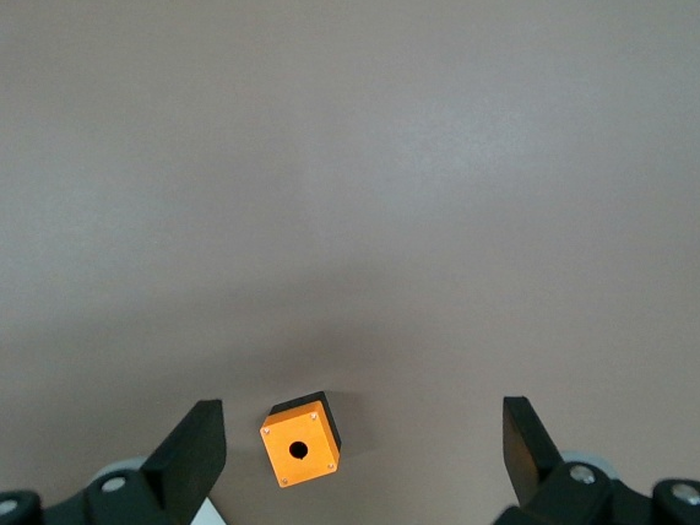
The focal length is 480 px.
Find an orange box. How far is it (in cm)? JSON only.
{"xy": [300, 438], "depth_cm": 55.9}
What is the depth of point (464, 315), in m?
0.612
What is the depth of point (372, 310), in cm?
61.0
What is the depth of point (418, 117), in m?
0.591
